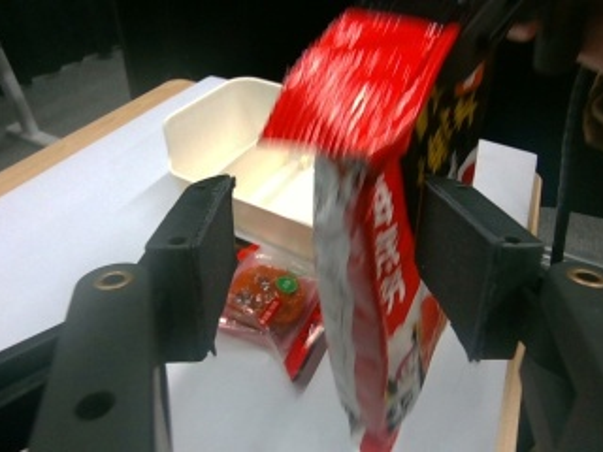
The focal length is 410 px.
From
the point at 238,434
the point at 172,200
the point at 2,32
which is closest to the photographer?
the point at 238,434

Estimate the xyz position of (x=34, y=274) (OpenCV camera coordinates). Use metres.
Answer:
(-0.233, 0.042, 0.355)

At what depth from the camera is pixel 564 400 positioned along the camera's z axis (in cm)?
6.4

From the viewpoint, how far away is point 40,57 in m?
2.135

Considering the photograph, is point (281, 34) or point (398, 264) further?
point (281, 34)

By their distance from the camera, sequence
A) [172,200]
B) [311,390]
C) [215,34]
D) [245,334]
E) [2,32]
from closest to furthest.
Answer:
[311,390] < [245,334] < [172,200] < [215,34] < [2,32]

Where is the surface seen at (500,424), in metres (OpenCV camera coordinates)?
(0.132, 0.132, 0.269)

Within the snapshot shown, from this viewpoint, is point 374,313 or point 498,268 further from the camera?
point 374,313

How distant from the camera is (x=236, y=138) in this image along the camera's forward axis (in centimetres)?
47.6

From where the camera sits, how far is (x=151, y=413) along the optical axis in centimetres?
5.0

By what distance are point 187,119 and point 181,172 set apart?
5.2cm

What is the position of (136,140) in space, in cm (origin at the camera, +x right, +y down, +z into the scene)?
(-21.3, -11.1, 52.7)

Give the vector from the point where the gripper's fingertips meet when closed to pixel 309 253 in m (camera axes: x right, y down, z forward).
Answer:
(0.003, 0.028, 0.250)

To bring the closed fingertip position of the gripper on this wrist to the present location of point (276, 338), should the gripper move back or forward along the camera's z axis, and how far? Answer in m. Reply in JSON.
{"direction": "forward", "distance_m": 0.186}

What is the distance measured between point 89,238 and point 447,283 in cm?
37.8

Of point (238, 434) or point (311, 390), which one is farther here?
point (311, 390)

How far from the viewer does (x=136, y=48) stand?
4.770 ft

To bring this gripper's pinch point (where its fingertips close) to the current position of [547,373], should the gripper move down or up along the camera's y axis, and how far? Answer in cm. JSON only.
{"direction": "down", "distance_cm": 2.9}

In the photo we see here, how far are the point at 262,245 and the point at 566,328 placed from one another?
1.076ft

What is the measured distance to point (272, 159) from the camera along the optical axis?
0.449m

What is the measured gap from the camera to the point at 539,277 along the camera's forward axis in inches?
3.02

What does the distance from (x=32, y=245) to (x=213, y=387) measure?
23.4cm

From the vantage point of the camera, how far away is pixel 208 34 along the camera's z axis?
1437 millimetres

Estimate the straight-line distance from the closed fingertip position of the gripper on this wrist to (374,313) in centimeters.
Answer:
5.0

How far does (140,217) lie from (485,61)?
34.7cm

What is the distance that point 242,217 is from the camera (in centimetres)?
37.3

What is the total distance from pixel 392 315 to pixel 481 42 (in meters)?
0.115
